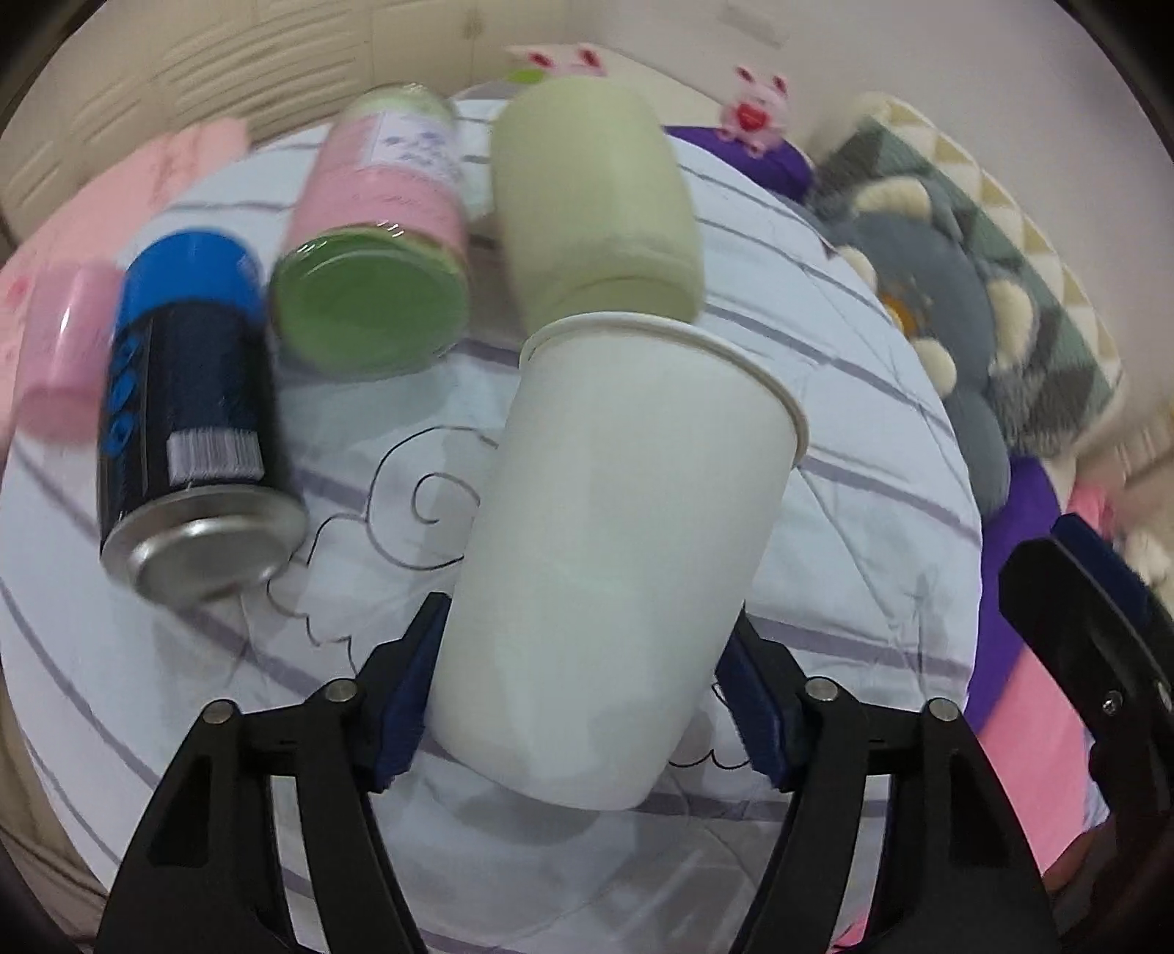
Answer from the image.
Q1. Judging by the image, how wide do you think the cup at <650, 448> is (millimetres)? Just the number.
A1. 57

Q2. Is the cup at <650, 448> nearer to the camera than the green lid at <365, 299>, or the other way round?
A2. cup

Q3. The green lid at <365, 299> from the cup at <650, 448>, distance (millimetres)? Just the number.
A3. 93

